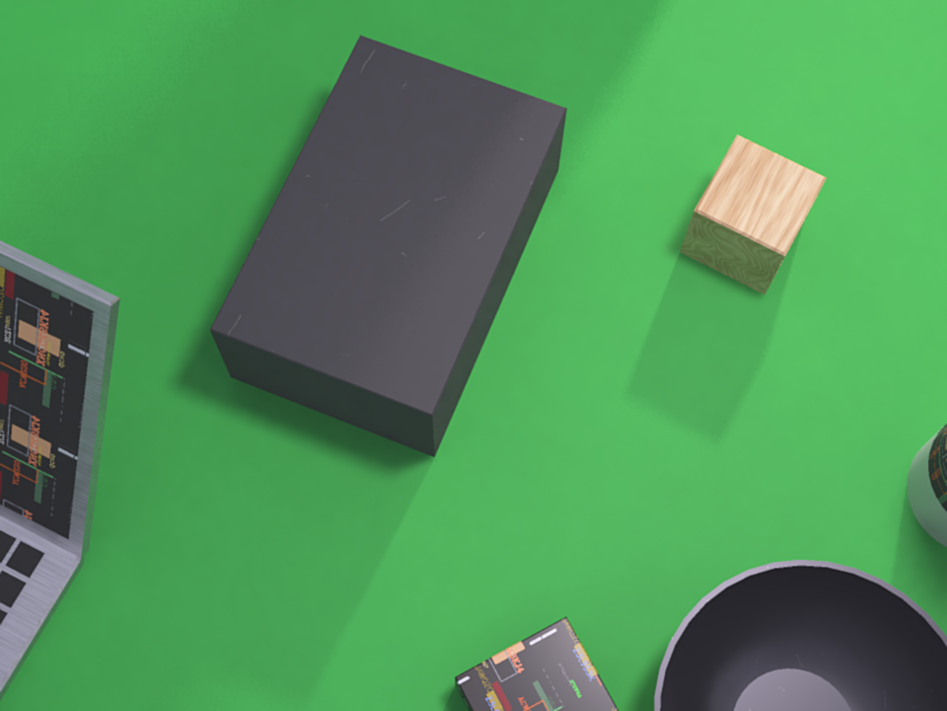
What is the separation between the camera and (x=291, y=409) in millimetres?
839

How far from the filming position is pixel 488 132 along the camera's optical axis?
819 mm

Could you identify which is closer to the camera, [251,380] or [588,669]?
[588,669]

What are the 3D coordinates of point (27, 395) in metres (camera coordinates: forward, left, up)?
(0.737, 0.236, -0.021)

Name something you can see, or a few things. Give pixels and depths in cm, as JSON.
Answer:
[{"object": "box", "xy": [392, 244], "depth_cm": 79.2}]

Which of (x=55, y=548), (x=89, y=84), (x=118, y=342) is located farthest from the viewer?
(x=89, y=84)

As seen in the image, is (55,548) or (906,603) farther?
(55,548)

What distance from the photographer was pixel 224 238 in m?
0.879

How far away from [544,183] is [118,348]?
0.278m

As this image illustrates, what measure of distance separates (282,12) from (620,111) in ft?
0.779

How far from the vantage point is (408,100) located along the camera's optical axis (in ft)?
2.712

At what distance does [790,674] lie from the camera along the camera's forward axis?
781 millimetres

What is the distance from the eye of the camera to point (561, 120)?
824mm

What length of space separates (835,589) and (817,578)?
13 mm

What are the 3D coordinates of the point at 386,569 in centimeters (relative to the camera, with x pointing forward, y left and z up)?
(80.4, 5.0, -12.3)

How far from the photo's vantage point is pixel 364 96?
82.7 cm

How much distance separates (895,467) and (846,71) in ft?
0.897

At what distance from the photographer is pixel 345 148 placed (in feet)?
2.672
